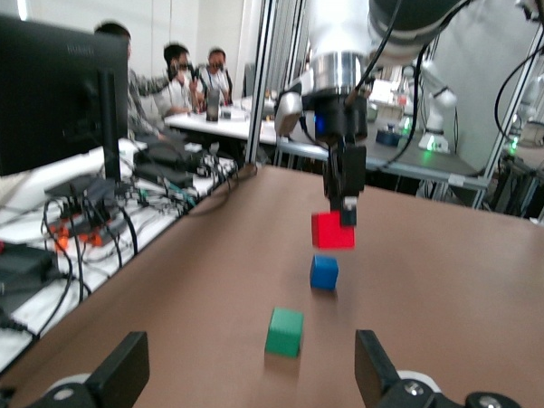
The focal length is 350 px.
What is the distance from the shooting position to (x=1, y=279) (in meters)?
0.530

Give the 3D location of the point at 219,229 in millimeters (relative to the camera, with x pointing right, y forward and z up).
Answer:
(-135, 903, -65)

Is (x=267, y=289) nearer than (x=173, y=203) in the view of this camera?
Yes

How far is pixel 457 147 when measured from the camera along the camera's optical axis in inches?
102.25

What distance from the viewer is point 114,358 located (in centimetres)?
12.5

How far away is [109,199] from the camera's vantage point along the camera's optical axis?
2.703 feet

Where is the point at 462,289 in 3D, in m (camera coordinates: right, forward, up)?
(0.437, 0.797, -0.198)

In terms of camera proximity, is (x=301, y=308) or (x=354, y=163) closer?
(x=354, y=163)

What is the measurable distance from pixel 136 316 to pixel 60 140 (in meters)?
0.543

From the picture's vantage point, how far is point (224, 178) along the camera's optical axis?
1264 millimetres

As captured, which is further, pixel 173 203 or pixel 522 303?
pixel 173 203

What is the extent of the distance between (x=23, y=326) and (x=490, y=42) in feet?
10.011

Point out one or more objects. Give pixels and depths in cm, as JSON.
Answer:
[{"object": "red block", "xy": [333, 230], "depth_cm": 49.3}, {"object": "blue cube", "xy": [325, 272], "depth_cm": 70.0}]

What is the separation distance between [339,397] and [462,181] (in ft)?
6.237

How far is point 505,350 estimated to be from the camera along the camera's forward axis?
2.036 feet

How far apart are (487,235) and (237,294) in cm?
92.8

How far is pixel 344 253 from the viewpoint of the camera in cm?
88.0

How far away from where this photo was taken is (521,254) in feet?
3.434
